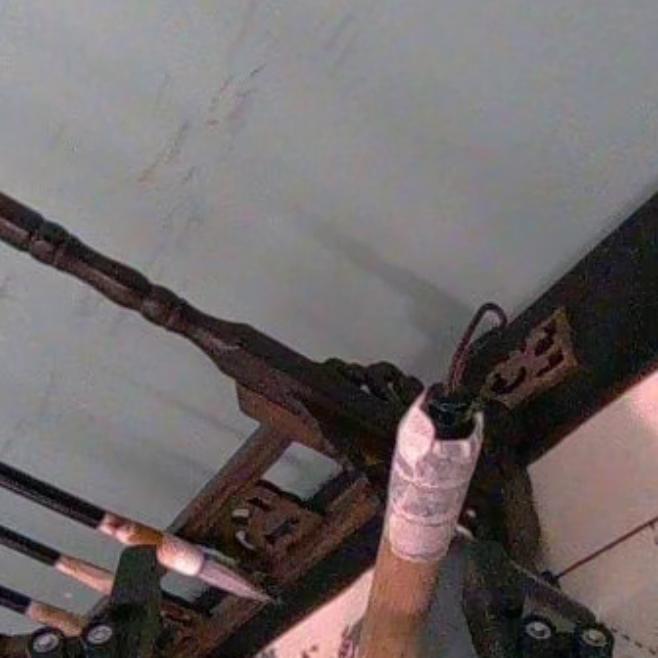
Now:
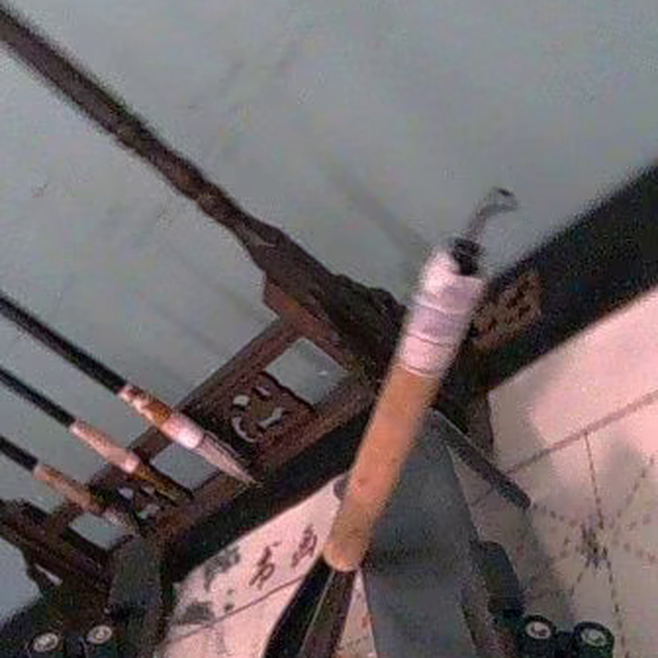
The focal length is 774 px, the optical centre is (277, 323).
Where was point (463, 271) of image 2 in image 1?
[447, 435]
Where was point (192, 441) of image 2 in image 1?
[191, 567]
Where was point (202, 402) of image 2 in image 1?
[196, 522]
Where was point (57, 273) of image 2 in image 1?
[37, 371]
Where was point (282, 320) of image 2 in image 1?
[267, 427]
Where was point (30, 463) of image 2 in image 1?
[20, 605]
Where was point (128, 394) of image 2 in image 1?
[109, 527]
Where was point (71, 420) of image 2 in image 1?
[55, 557]
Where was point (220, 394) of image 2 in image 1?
[214, 510]
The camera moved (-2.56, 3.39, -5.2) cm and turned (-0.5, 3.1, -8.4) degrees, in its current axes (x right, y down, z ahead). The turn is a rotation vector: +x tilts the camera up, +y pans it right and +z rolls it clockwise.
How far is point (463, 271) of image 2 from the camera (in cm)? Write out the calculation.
In image 1: (447, 435)
Lens distortion: small
Without the rotation = (447, 435) rotated by (0.5, -3.1, 8.4) degrees = (386, 447)
Parallax in y = 447 - 271 = 176 px
Pixels from centre = 447 - 323 = 124 px
Depth = (focal length * move down - pixels from centre * move ahead) / parallax = (774 * 3.39 - 124 * (-5.2)) / 176 = (2623.86 - (-644.8)) / 176 = 3268.66 / 176 = 18.6 cm
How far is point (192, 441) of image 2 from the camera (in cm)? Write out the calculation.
In image 1: (191, 567)
Lens distortion: small
Without the rotation = (191, 567) rotated by (0.5, -3.1, 8.4) degrees = (114, 543)
Parallax in y = 543 - 441 = 102 px
Pixels from centre = 543 - 323 = 220 px
Depth = (focal length * move down - pixels from centre * move ahead) / parallax = (774 * 3.39 - 220 * (-5.2)) / 102 = (2623.86 - (-1144)) / 102 = 3767.86 / 102 = 36.9 cm
